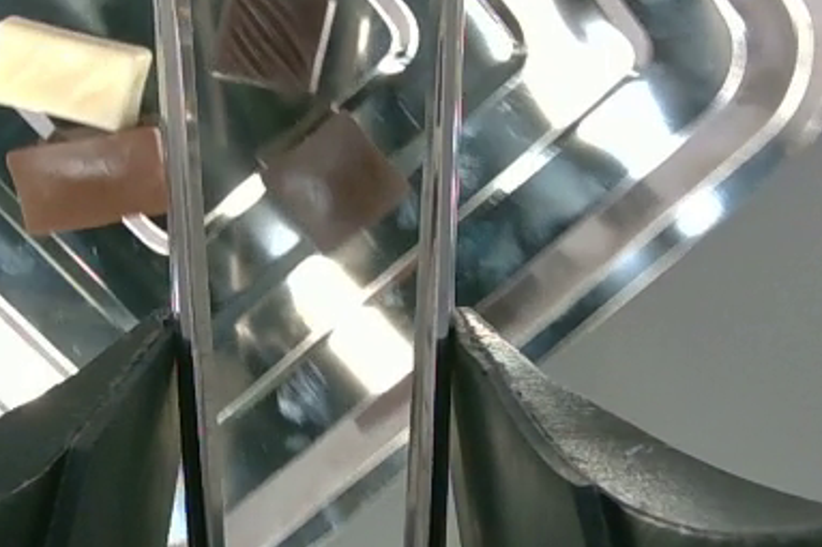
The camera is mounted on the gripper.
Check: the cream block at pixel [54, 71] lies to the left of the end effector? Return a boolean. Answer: true
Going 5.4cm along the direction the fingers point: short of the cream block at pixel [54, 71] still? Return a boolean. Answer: true
